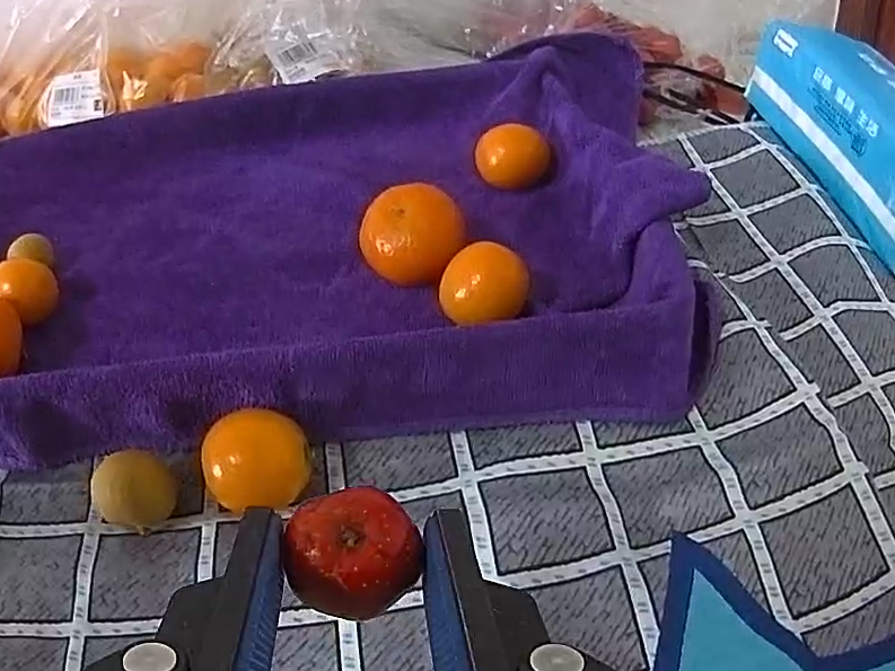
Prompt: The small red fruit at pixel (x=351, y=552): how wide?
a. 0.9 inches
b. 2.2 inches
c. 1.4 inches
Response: a

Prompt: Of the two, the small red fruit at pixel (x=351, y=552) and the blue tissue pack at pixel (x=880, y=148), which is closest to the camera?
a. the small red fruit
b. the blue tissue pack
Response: a

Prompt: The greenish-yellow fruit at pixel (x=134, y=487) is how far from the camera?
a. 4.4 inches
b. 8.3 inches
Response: b

